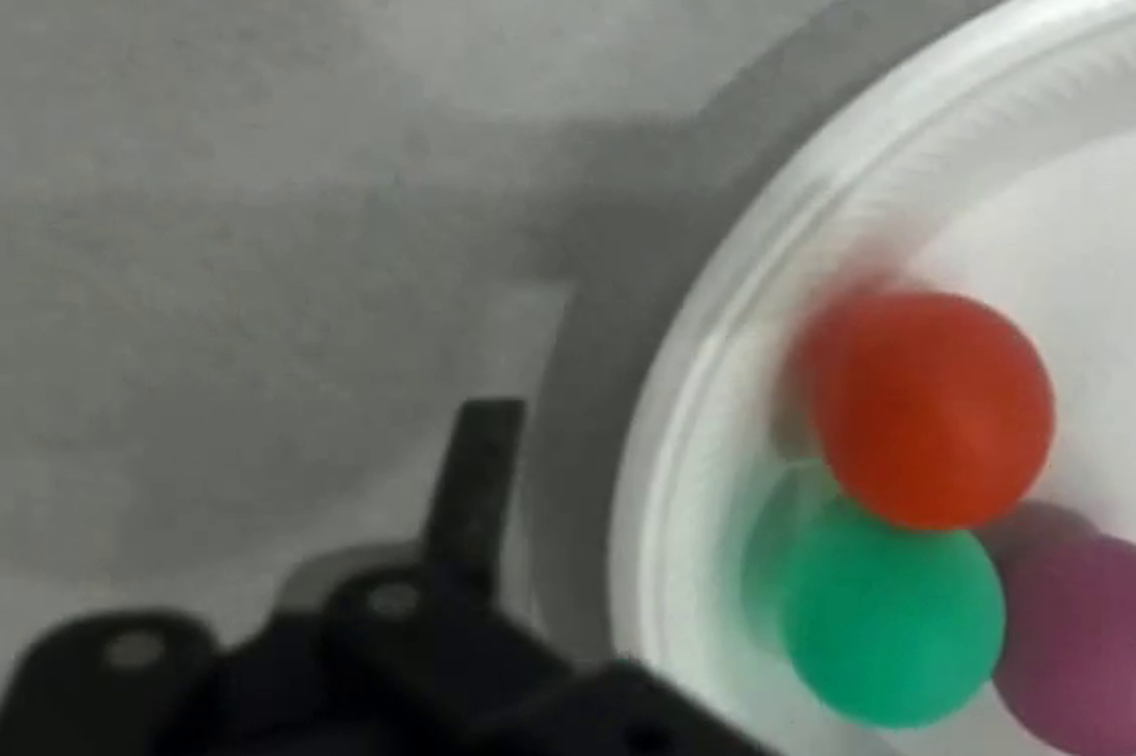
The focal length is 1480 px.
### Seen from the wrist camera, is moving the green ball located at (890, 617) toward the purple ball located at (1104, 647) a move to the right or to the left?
Right.

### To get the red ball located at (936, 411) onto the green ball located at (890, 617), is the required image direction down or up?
Down.

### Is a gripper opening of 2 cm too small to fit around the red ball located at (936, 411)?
Yes.

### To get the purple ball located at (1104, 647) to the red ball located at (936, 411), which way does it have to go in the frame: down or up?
Up.

